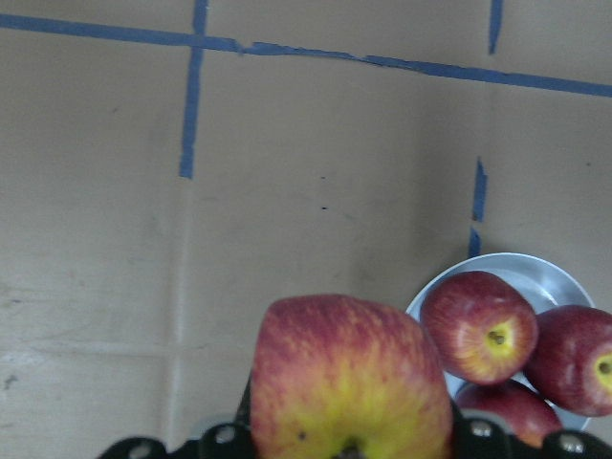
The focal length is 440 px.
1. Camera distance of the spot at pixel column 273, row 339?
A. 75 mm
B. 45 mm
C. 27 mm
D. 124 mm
D.
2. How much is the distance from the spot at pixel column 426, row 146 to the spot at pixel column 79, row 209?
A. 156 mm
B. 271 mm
B.
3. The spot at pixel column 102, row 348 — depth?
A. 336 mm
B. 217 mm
A.
